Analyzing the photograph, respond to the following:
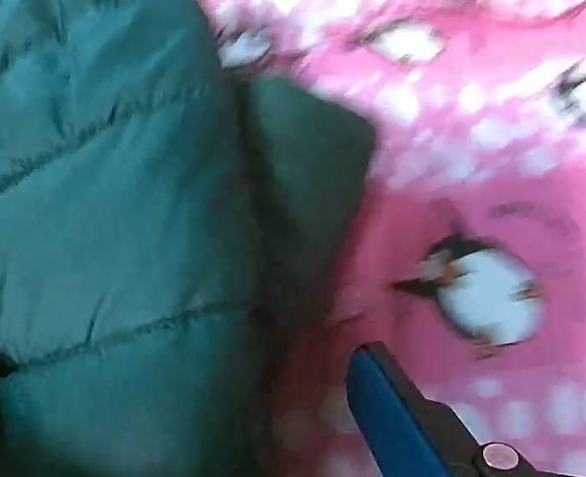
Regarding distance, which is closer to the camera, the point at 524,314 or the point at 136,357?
the point at 136,357

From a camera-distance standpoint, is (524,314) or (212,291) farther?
(524,314)

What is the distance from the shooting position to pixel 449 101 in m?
0.217

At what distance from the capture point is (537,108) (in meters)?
0.205

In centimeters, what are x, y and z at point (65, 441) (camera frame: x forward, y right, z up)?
(9.2, -4.3, -4.2)

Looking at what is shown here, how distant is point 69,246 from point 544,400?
14.3 centimetres

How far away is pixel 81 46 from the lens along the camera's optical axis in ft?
0.396

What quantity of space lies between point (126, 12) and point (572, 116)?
18.2cm

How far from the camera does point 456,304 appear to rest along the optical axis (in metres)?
0.165

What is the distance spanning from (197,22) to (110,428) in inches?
4.17

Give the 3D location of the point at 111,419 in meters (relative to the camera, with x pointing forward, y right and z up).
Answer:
(0.092, -0.034, -0.036)

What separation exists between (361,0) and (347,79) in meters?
0.050

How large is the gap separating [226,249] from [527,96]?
0.172 metres

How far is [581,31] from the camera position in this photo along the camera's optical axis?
226mm

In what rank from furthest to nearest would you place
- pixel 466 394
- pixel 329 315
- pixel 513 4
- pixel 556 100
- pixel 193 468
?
pixel 513 4
pixel 556 100
pixel 329 315
pixel 466 394
pixel 193 468

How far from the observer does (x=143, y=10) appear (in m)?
0.127

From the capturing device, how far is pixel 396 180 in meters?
0.193

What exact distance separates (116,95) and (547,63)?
0.203 meters

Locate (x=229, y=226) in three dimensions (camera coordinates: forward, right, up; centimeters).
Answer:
(11.0, -1.3, 0.2)

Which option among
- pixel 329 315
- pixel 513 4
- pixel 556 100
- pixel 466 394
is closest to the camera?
pixel 466 394

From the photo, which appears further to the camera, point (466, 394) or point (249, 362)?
point (466, 394)

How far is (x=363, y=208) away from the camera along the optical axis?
188 millimetres

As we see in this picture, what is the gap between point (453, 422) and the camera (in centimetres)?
9.2
